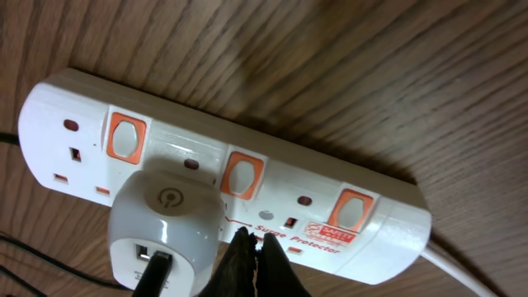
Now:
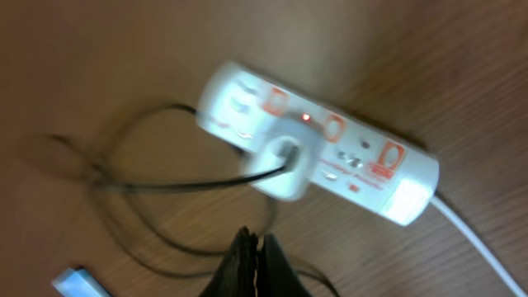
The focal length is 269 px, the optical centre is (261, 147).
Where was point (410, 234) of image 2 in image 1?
hidden
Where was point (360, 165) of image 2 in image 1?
[298, 226]
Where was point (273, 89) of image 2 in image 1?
[113, 116]
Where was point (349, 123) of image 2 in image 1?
[271, 163]
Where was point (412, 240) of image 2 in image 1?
hidden
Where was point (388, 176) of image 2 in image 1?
[347, 239]
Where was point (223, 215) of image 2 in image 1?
hidden
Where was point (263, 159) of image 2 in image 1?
[115, 261]
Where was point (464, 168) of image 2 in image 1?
[473, 199]
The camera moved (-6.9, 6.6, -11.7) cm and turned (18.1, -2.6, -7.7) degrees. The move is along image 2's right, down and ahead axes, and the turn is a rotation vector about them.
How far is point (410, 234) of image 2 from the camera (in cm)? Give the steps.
Match in image 1: hidden, so can't triangulate
Depth: about 26.6 cm
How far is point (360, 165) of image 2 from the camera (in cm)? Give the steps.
Match in image 1: (298, 226)
Lens distortion: small
Corrected for the turn = (298, 226) rotated by (-18.1, 2.6, 7.7) degrees = (299, 339)
Disparity in y = 339 - 165 = 174 px
Pixels from centre = 339 - 147 = 192 px
Depth = (focal length * move down - pixels from centre * move ahead) / disparity = (269 * 6.6 - 192 * (-11.7)) / 174 = (1775.4 - (-2246.4)) / 174 = 4021.8 / 174 = 23.1 cm
